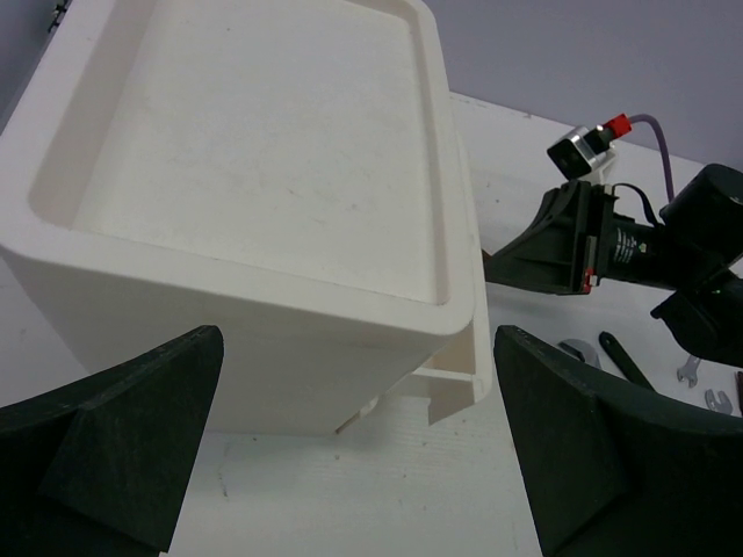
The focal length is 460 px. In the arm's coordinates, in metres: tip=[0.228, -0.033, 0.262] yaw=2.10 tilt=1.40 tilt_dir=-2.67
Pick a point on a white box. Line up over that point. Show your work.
White box: at (254, 174)
Going straight down, the gripper lands at: (274, 457)
Gap right in the picture ≈ -0.042 m
Gap up in the picture ≈ 0.096 m
Picture right, in the arm's axes = (cos(yaw), sin(yaw)) = (cos(2.10), sin(2.10)) = (-0.505, 0.863)
Picture up, in the arm's axes = (-sin(yaw), cos(yaw)) = (-0.863, -0.505)
Move = gap right × picture right + gap up × picture up = -0.042 × (-0.505, 0.863) + 0.096 × (-0.863, -0.505) = (-0.062, -0.085) m
Target = tip + move = (0.228, -0.033) + (-0.062, -0.085) = (0.166, -0.118) m
Length of the move = √((-0.062)² + (-0.085)²) = 0.105 m
Lined up before the move (within 0.02 m)? 0.105 ≥ 0.02, so no
